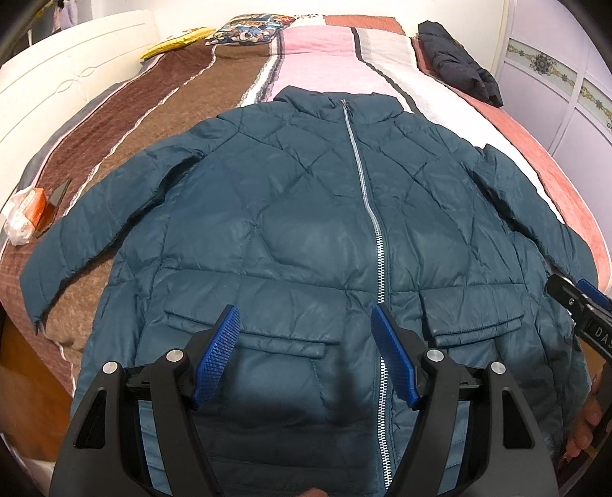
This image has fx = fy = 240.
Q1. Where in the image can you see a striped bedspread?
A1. 317,57

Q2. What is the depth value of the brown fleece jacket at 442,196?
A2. No brown fleece jacket in view, so I can't say.

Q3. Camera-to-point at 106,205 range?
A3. The z-distance from the camera to the point at 106,205 is 23 centimetres.

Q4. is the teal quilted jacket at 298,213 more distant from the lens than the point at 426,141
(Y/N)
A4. N.

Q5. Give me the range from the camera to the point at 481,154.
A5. The point at 481,154 sits 33 centimetres from the camera.

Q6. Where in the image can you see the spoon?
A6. I don't see any spoon in this image.

